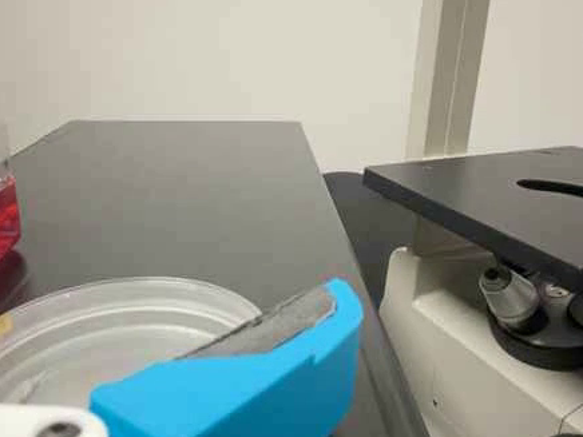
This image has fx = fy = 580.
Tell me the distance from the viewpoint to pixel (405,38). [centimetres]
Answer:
102.0 centimetres
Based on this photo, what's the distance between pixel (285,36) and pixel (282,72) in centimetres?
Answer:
6.1 centimetres
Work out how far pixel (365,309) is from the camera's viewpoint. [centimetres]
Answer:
24.1 centimetres
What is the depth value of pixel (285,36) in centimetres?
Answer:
101.2 centimetres
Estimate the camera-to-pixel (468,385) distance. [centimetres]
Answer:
34.2 centimetres
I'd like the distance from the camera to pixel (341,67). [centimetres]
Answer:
103.3 centimetres
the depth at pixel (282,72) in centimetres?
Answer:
103.2 centimetres
